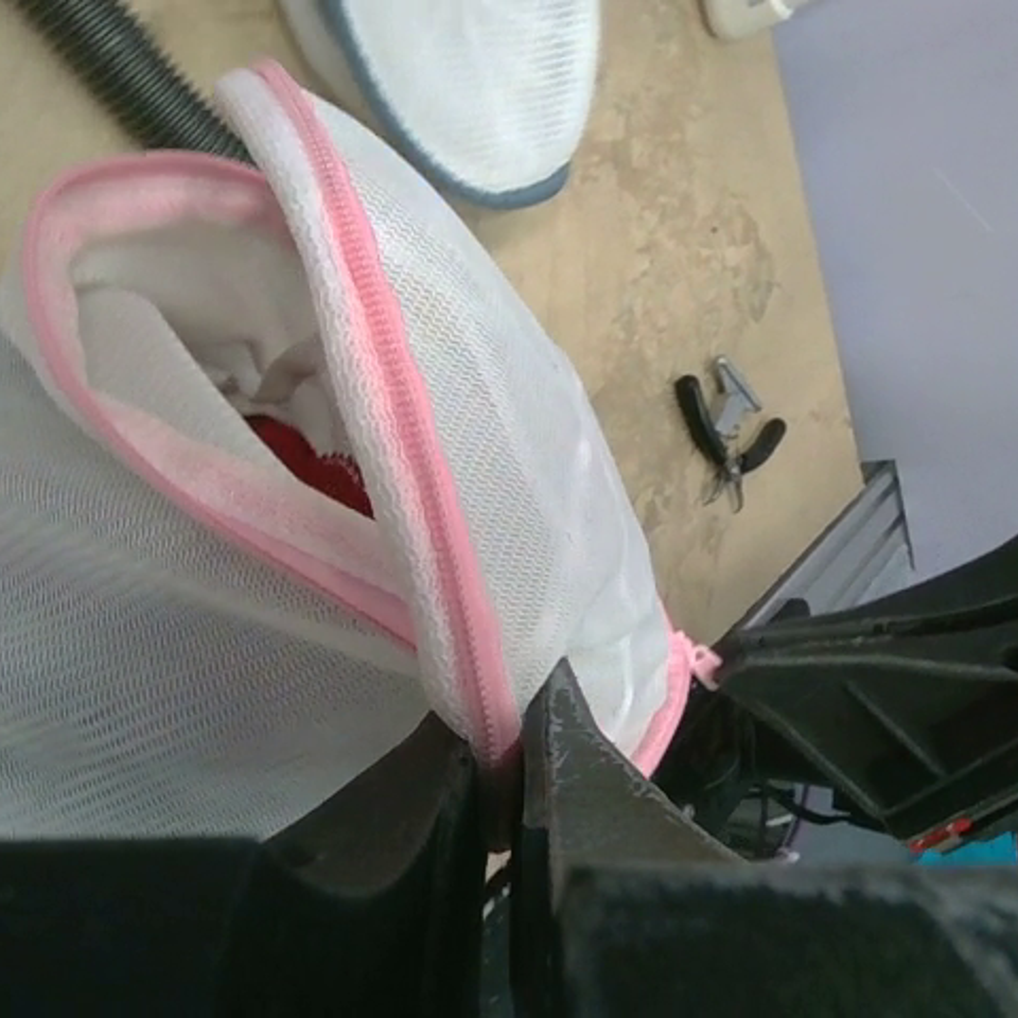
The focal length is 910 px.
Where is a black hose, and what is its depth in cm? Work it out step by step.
Position in the image: (100, 41)
Endpoints: (102, 105), (162, 53)
Size in pixels = sqrt((162 - 102)^2 + (105 - 53)^2) = 79 px
Real size ≈ 2.4 cm
Distance from the camera = focal length * real size / size in pixels = 910 * 2.4 / 79 = 27.6 cm
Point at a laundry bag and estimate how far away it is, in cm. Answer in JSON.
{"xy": [132, 435], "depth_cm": 12.0}
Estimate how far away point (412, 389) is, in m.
0.105
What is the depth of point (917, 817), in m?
0.270
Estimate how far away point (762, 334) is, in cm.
60.1
